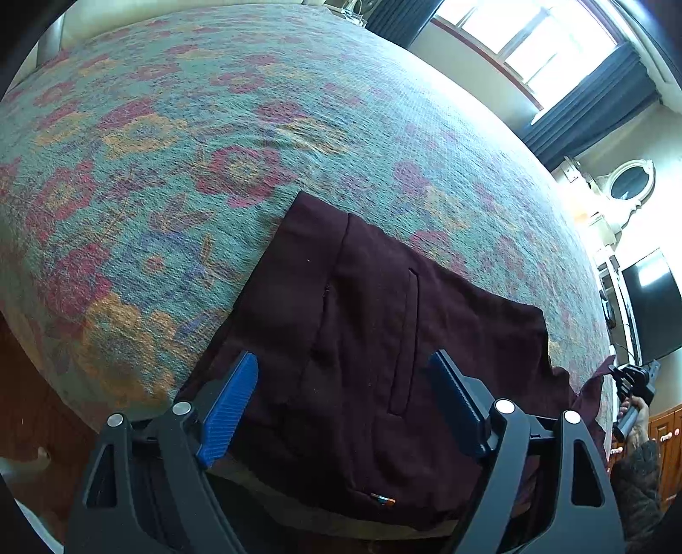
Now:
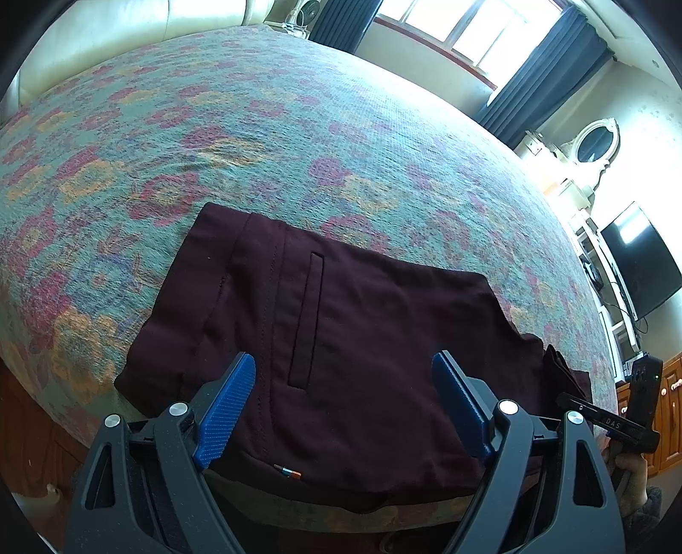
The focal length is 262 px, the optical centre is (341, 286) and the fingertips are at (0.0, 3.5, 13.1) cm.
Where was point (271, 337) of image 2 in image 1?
[377, 361]
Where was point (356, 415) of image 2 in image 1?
[440, 440]
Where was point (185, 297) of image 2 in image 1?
[280, 305]
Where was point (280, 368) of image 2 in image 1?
[382, 394]
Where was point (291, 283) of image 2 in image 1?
[394, 301]
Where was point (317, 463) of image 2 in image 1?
[408, 488]
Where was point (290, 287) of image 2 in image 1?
[393, 305]
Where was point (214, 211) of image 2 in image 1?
[311, 203]
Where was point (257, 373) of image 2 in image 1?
[362, 400]
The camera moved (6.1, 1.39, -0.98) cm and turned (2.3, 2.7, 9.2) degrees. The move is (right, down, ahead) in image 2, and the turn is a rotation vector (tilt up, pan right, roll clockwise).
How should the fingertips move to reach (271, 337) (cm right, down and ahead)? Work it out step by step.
Match in image 1: (377, 361)
Lens distortion: small
Corrected for the turn = (377, 361) rotated by (-2.3, -2.7, -9.2) degrees = (377, 366)
Parallax in x = 377 − 271 = 106 px
Pixels from centre = 377 − 341 = 36 px
Depth = (focal length × move right − pixels from centre × move ahead) / parallax = (262 × 6.1 − 36 × (-0.98)) / 106 = (1598.2 − (-35.28)) / 106 = 1633.48 / 106 = 15.4 cm
Right of the camera ≈ -4.3 cm
Down from the camera ≈ 3.1 cm
From the fingertips = (right, down, depth) − fingertips = (-4.3, 3.1, 15.4) − (0.0, 3.5, 13.1) = (-4.3, -0.4, 2.3) cm
Between the fingers? no
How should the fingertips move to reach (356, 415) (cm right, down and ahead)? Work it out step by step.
Match in image 1: (440, 440)
Lens distortion: too large to triangulate
Depth by eye ≈ 14.1 cm
Right of the camera ≈ 0.9 cm
Down from the camera ≈ 7.6 cm
From the fingertips = (right, down, depth) − fingertips = (0.9, 7.6, 14.1) − (0.0, 3.5, 13.1) = (0.9, 4.1, 1.0) cm
Between the fingers? no
